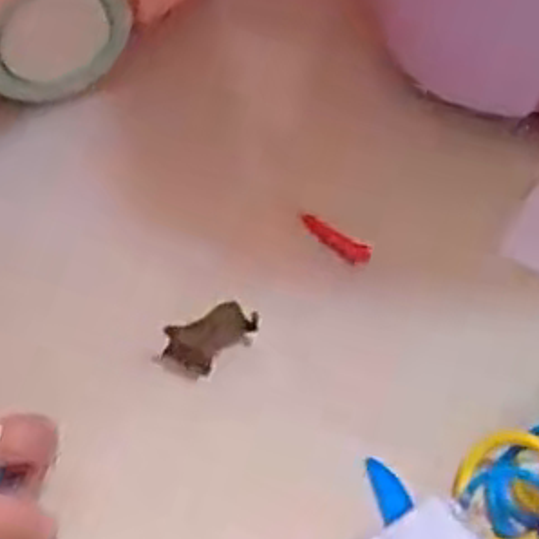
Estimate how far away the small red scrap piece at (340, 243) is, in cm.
55.9
